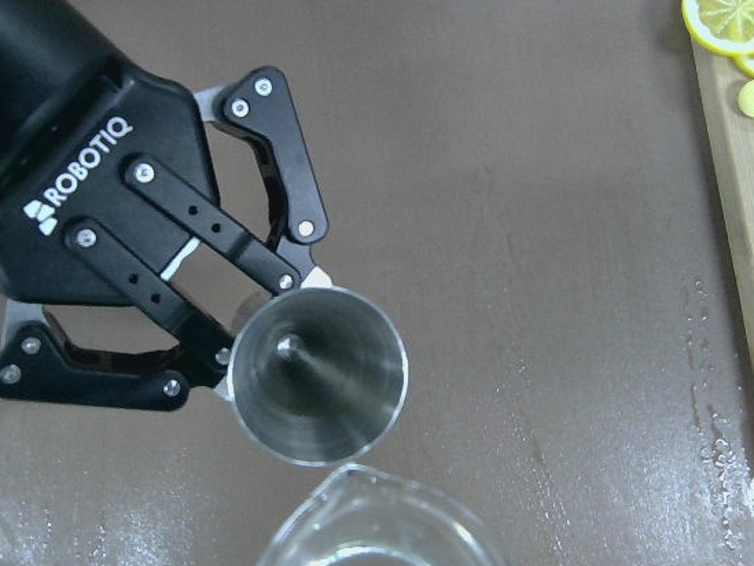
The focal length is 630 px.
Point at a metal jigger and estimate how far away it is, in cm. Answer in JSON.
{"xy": [319, 367], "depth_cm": 20.6}
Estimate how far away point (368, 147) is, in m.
0.389
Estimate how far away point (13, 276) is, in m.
0.185
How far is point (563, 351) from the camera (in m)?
0.369
